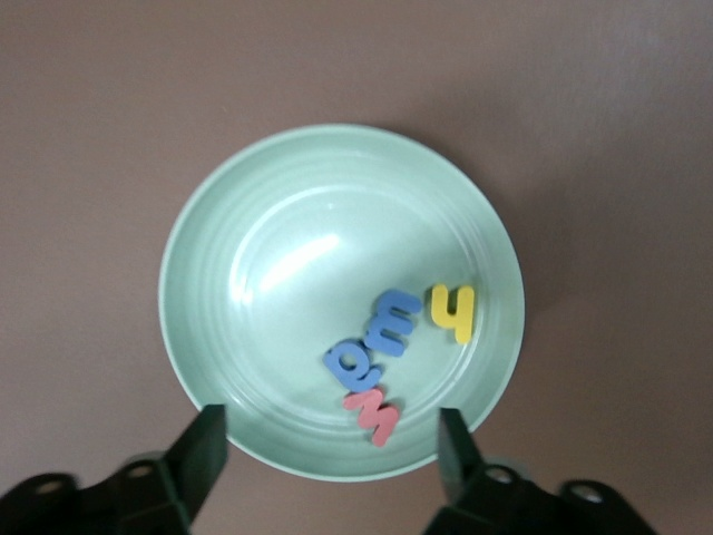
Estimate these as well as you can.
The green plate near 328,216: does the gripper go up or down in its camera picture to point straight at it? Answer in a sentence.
In the wrist camera frame, the gripper points at the green plate near 328,216 by going up.

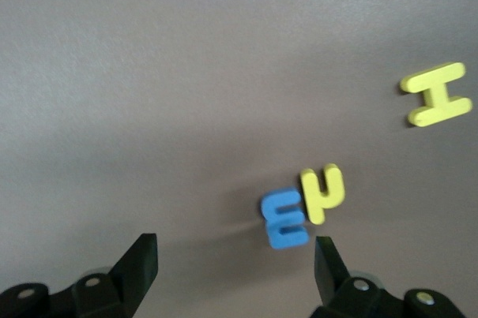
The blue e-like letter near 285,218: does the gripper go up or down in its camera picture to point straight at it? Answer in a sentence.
In the wrist camera frame, the gripper points at the blue e-like letter near 285,218 by going up.

